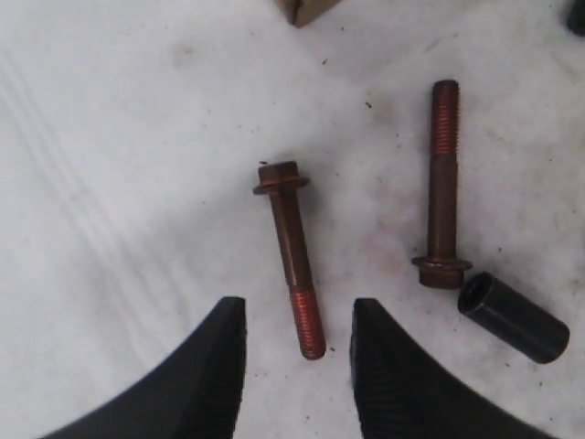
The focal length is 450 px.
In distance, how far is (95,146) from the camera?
0.557 feet

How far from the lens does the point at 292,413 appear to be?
0.570 ft

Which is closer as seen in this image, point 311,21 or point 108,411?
point 108,411

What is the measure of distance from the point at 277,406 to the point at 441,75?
139mm

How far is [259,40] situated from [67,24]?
0.071 m

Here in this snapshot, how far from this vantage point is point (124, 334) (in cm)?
17.3

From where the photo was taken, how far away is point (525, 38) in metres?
0.167

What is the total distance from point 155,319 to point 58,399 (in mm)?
49

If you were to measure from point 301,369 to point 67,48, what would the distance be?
0.149 meters

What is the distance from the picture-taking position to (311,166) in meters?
0.169

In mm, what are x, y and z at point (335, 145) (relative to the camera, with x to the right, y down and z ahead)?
(16, -20, 169)

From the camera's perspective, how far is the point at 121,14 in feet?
0.551

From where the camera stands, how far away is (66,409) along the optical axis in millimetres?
174

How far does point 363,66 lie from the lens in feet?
0.550

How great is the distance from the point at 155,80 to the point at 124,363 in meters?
0.108

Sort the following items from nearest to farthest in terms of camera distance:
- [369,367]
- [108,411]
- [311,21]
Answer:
[108,411] < [369,367] < [311,21]

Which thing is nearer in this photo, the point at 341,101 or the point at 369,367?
the point at 369,367

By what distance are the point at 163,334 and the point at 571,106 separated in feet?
0.572

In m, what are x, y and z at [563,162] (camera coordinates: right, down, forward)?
(0.100, -0.014, 0.169)

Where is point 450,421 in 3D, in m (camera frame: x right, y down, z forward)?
(0.023, 0.032, 0.066)

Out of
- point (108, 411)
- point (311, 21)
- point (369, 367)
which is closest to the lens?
point (108, 411)

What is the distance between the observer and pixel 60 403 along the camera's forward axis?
17.4 centimetres

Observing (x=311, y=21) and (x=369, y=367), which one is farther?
(x=311, y=21)
